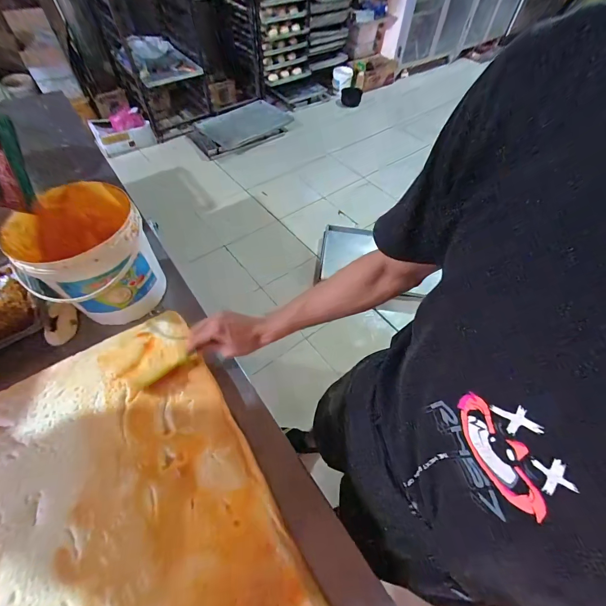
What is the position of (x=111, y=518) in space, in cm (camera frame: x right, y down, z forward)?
(-26.2, 29.5, 42.1)

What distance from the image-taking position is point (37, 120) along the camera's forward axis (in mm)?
1138

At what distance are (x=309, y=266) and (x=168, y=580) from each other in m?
1.601

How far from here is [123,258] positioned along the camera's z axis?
0.490 metres

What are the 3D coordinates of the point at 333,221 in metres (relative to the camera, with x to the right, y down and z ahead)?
(0.228, -0.619, 2.325)

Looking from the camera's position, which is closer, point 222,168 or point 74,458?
point 74,458

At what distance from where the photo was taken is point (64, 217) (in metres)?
0.580

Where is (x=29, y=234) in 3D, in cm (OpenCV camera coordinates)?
(-46.6, -11.7, 52.2)

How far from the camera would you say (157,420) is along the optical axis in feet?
1.607

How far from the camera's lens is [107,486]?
44.0 cm

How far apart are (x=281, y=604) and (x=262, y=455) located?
0.565ft

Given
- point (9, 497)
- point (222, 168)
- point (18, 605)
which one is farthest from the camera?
point (222, 168)

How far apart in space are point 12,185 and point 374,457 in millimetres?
632

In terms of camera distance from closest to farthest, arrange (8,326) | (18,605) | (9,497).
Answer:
1. (18,605)
2. (9,497)
3. (8,326)

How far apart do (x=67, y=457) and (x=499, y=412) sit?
56.6 cm

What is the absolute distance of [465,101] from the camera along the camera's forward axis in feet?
0.774

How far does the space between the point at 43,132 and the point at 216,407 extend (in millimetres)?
1381

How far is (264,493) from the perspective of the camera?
44.7 centimetres

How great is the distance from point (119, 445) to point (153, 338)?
181 mm

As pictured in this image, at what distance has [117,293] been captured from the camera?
1.769 feet

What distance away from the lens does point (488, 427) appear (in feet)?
0.704

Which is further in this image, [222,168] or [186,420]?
[222,168]

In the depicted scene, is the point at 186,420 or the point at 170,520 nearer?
the point at 170,520
